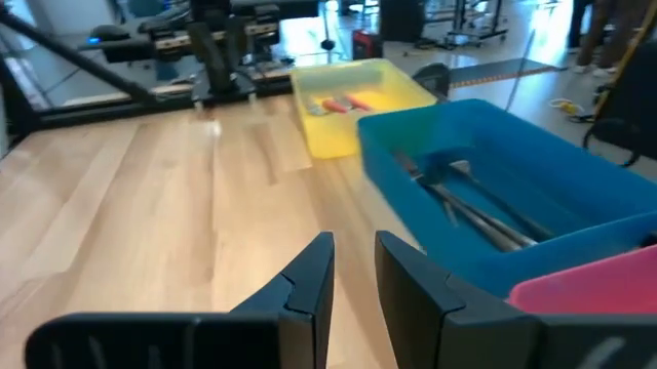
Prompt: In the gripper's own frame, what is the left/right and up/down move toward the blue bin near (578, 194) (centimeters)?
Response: 24.6 centimeters right and 6.9 centimeters down

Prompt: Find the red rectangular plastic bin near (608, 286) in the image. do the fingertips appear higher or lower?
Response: Higher

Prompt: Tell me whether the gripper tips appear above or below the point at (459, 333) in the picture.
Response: Above

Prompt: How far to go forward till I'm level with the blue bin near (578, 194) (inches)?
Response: Around 8.5 inches

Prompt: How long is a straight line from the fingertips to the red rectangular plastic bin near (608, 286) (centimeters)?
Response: Around 22.4 centimeters

